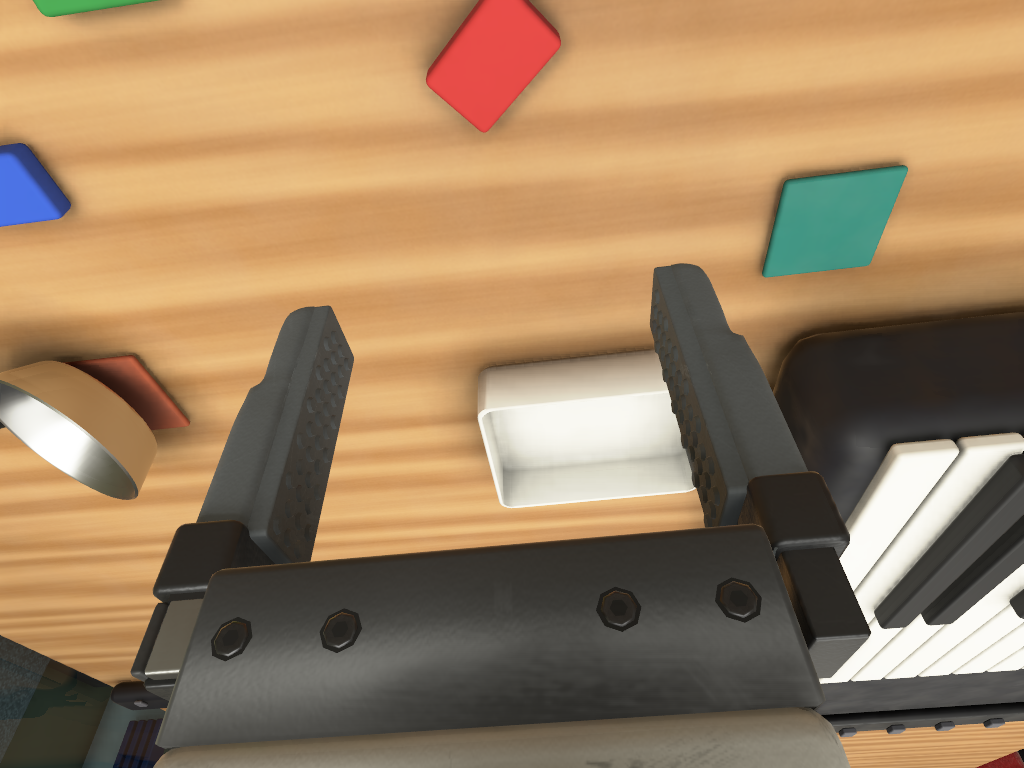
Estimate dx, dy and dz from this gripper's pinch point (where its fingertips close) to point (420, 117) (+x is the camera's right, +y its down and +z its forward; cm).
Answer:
(-3.8, -10.7, 13.6)

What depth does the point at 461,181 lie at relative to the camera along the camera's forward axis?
0.289 metres

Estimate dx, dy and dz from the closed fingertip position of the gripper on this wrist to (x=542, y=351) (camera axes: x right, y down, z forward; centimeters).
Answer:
(2.4, -0.6, 24.9)

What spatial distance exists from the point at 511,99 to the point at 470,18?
0.111 ft

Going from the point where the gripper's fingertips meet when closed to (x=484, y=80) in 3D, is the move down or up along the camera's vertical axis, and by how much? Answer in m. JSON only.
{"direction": "up", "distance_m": 0.111}

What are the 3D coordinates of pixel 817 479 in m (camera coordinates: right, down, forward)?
(0.043, 0.013, 0.081)

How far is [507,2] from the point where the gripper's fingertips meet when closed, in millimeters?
159

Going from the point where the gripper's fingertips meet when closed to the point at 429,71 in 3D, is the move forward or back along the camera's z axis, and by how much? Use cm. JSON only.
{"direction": "forward", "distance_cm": 11.4}

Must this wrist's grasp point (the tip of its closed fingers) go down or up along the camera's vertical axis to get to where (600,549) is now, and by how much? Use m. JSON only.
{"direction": "down", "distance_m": 0.035}

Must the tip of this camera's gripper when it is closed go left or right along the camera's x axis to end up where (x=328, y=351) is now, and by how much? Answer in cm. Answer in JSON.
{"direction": "left", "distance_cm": 3.5}

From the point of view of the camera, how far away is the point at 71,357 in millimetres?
368

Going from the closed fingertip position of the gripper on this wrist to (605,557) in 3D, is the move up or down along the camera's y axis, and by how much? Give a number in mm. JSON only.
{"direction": "down", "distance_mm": 36}

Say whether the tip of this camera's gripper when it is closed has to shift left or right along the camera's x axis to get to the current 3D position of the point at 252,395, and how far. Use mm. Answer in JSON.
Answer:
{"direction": "left", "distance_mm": 45}

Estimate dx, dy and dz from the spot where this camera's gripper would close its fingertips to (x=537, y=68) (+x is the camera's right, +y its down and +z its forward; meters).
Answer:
(0.014, -0.115, 0.110)

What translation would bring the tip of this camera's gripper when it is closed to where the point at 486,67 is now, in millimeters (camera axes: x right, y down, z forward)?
(-7, -115, 109)

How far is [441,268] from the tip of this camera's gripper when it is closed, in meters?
0.207

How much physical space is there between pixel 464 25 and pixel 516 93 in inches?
1.28

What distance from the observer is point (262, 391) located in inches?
4.28

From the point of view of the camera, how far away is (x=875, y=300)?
35.5 cm

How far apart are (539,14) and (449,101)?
0.049 metres
